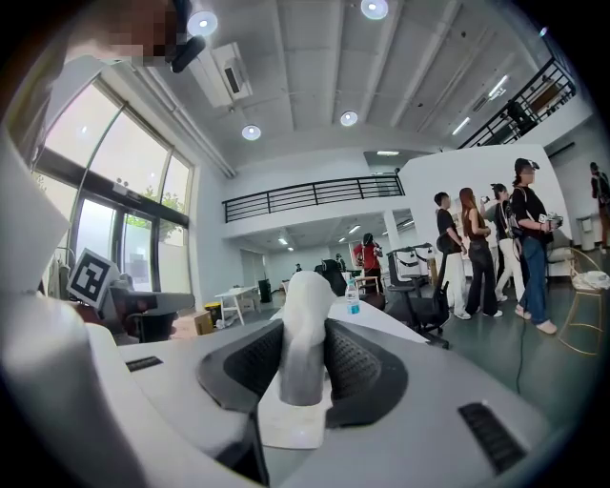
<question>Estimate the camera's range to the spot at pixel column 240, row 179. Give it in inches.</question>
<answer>Close to 170.9 in.</answer>
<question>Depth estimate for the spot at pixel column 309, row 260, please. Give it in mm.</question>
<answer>Approximately 6881 mm.</answer>
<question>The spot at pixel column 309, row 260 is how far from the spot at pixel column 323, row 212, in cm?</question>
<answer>The distance is about 329.3 cm.</answer>
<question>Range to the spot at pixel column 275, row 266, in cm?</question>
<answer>Looks like 680.8 cm.</answer>
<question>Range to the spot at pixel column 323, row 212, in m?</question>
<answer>About 4.086 m.</answer>
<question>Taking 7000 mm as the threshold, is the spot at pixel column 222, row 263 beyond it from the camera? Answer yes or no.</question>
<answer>no</answer>
